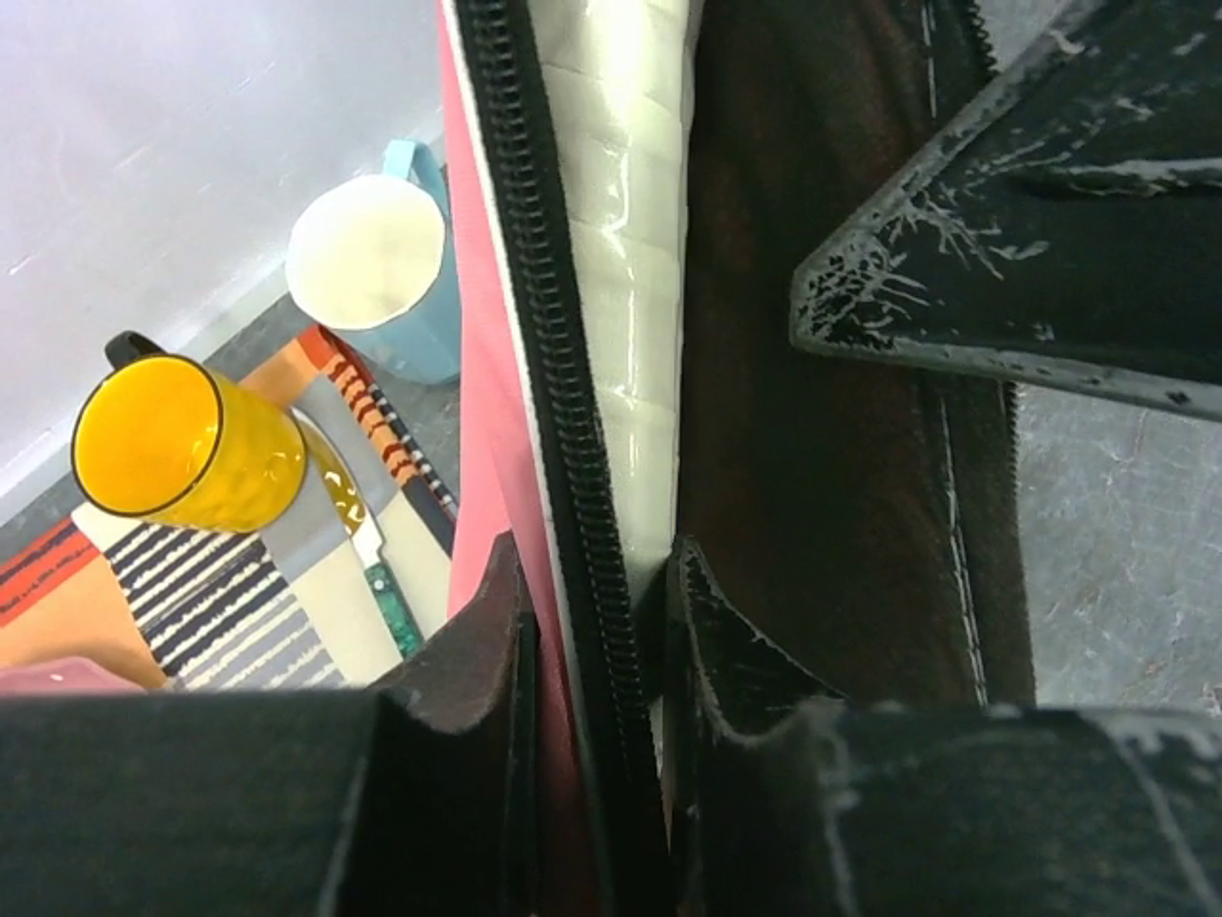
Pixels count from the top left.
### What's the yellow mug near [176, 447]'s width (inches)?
Something like 3.2 in.

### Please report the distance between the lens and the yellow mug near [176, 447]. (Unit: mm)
Depth: 420 mm.

